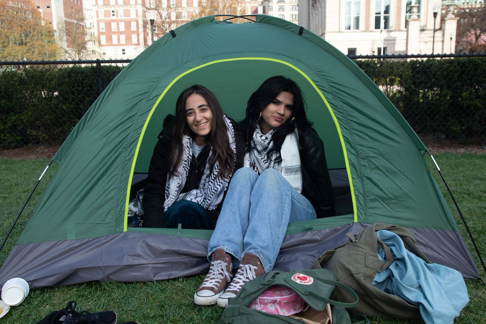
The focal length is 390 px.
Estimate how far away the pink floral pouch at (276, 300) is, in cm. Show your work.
Edge pixels: (251, 302), (303, 309)
Actual span ≈ 20.2 cm
Span in the image = √((303 - 251)² + (309 - 302)²) = 52 px
Depth = focal length × actual span / span in the image = 390 × 20.2 / 52 = 151.5 cm
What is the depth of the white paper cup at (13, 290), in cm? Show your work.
Edge pixels: (15, 277), (15, 306)
Actual span ≈ 12.9 cm
Span in the image = 306 - 277 = 29 px
Depth = focal length × actual span / span in the image = 390 × 12.9 / 29 = 173.5 cm
